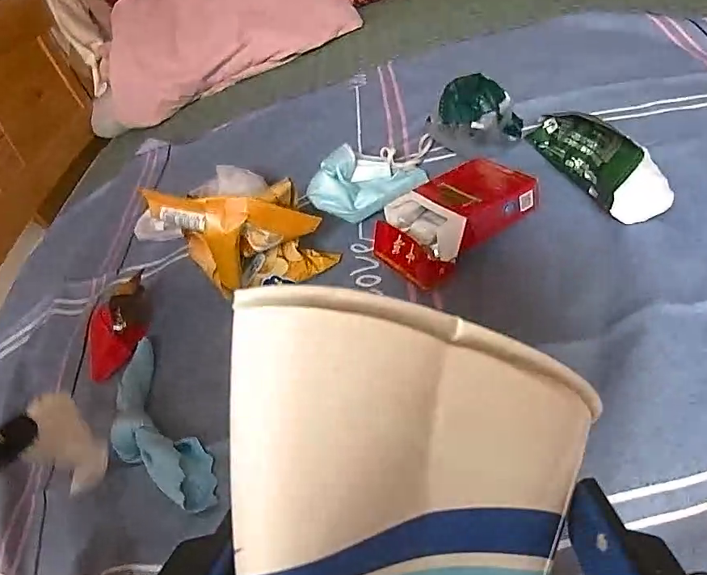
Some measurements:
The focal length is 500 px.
<question>Can you measure the paper cup near [391, 484] to the surface at [117, 297]? (Unit: cm) Number only.</question>
<answer>35.5</answer>
<question>Let me know the depth of the paper cup near [391, 484]. (Unit: cm) Number only.</question>
<answer>8.3</answer>
<question>Find the depth of the surface at [477, 140]. (Unit: cm) Number only.</question>
<answer>35.4</answer>
<question>The surface at [515, 179] vs the surface at [419, 547]: how much deeper into the scene is the first? (Unit: cm) Number only.</question>
<answer>22.6</answer>
<question>does the camera sit more than 78cm from the surface at [340, 157]</question>
<answer>No.</answer>
<question>what is distance of the surface at [696, 185] to the camera
(Unit: cm) Number only.</question>
<answer>27.2</answer>
